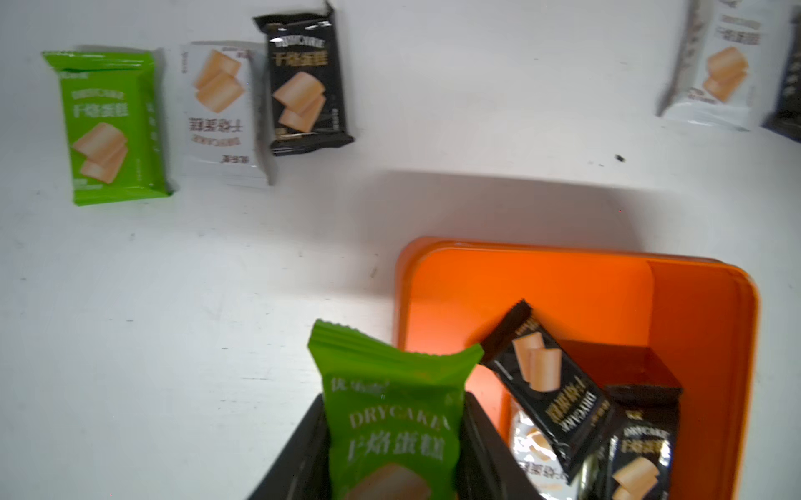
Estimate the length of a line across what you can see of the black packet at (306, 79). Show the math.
Physical size ≈ 4.2 cm
Edges: (269, 85), (340, 74)
Apparent size = √((340 - 269)² + (85 - 74)²) = 72 px
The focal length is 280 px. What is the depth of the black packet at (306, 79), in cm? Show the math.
Distance from the camera = focal length × physical size / apparent size = 280 × 4.2 / 72 = 16.3 cm
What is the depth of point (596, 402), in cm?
16.7
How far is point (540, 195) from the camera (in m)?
0.194
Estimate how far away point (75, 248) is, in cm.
18.1
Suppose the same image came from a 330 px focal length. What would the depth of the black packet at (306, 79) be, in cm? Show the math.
Distance from the camera = focal length × physical size / apparent size = 330 × 4.2 / 72 = 19.2 cm
